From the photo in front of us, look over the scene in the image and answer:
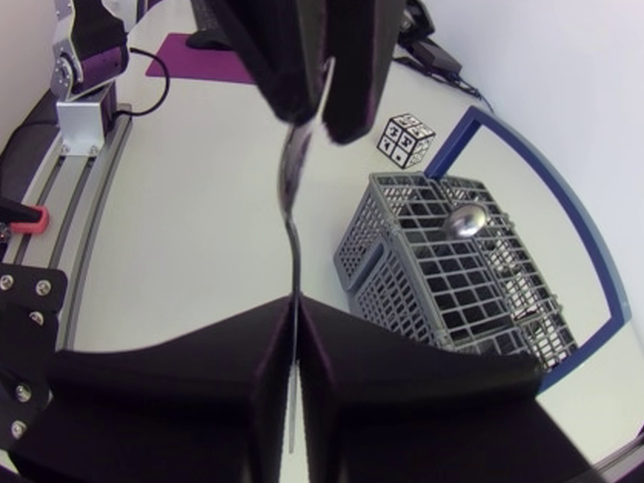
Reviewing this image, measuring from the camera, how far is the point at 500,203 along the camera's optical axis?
56.8 cm

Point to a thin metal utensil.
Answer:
(291, 216)

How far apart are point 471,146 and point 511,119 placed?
293 millimetres

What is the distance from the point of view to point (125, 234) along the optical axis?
0.325 metres

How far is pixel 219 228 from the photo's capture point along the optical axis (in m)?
0.367

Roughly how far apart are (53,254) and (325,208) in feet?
1.025

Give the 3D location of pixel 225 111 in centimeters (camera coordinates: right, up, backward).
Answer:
(-15.1, 20.3, -50.8)

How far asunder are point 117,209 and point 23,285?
15.3 centimetres

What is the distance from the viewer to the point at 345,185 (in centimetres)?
47.2

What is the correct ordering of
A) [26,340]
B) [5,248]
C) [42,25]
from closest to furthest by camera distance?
1. [26,340]
2. [5,248]
3. [42,25]

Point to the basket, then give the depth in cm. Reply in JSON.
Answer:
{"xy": [451, 285], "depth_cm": 25.4}

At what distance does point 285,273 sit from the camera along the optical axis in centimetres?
35.7

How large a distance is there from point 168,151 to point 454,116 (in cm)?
65.0

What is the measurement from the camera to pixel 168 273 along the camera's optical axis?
1.036 feet

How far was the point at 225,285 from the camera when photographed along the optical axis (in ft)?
1.072

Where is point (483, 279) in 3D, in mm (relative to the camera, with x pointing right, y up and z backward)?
(128, -32, -257)

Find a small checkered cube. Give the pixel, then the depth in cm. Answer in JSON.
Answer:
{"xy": [408, 140], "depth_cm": 50.8}

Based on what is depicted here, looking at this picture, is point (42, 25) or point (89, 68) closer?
point (89, 68)

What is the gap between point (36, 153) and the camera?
1.158 metres

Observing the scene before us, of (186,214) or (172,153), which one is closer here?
(186,214)
